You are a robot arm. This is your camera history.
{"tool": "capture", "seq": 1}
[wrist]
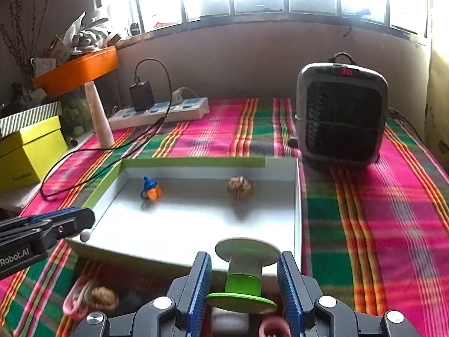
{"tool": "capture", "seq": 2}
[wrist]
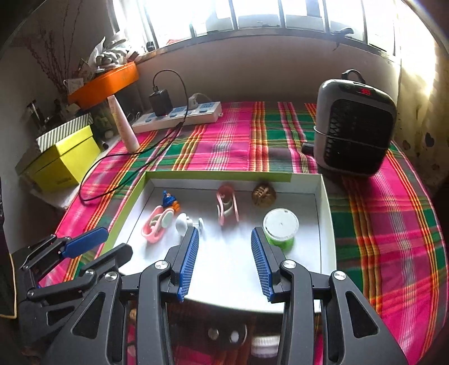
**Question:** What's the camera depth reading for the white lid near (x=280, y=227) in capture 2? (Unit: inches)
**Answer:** 6

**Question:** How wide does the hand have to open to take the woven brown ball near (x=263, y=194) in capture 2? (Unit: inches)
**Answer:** 1

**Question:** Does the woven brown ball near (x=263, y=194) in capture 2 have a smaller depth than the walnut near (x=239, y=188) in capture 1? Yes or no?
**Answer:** yes

